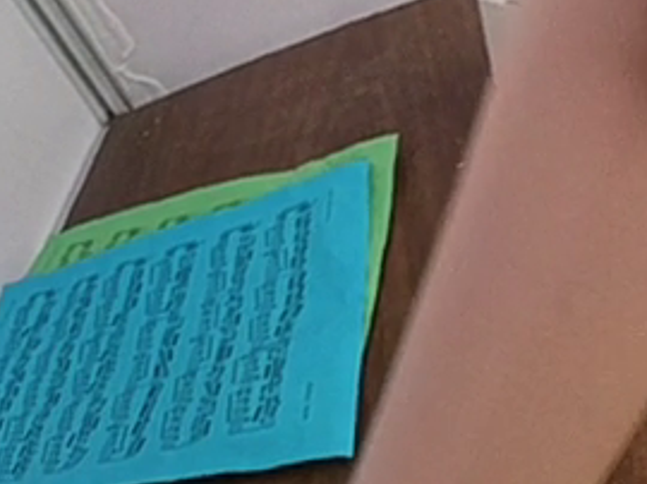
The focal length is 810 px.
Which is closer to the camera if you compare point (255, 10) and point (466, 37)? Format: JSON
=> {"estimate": "point (466, 37)"}
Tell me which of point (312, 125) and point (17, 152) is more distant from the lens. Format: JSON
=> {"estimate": "point (17, 152)"}
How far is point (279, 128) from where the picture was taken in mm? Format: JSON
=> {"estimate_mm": 576}
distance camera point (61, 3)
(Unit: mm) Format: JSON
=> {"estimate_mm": 724}
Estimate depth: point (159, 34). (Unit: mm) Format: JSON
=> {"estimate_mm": 759}
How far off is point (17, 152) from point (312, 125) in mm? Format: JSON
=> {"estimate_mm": 261}
